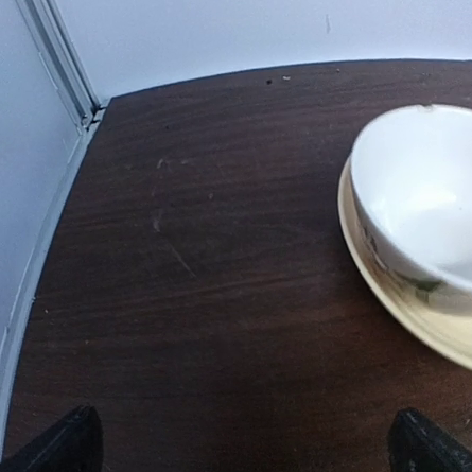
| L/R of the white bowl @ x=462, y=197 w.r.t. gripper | right |
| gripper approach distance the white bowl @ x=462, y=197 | 11.5 cm |
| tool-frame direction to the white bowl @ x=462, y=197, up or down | up |
